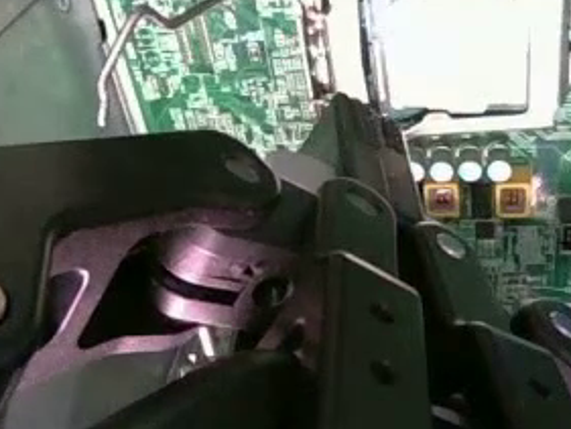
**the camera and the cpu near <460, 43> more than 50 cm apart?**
No.

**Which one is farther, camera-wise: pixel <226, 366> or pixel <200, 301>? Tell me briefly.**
Given pixel <226, 366> and pixel <200, 301>, the farther one from the lens is pixel <200, 301>.

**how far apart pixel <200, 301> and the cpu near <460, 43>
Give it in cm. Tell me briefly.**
A straight line from pixel <200, 301> to the cpu near <460, 43> would be 10.5 cm long.

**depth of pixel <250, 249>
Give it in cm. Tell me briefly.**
Seen from the camera, pixel <250, 249> lies at a depth of 11.2 cm.

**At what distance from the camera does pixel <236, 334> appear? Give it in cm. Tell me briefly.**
From the lens, pixel <236, 334> is about 11.4 cm away.

